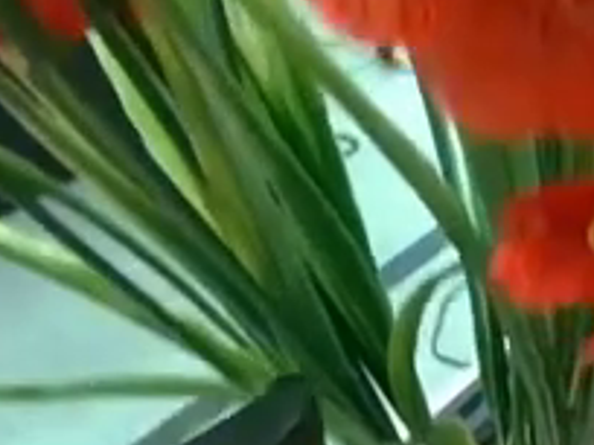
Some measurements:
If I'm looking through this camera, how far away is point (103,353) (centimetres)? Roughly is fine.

Somewhere near 200 cm.

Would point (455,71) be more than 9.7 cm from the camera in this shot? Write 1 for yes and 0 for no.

0

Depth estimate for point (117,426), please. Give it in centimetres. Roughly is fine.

It's roughly 180 cm from the lens.

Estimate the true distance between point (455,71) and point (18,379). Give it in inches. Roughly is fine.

My estimate is 80 in.

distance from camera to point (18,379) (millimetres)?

It's roughly 2011 mm from the lens.

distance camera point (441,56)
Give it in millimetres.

Looks like 73 mm.

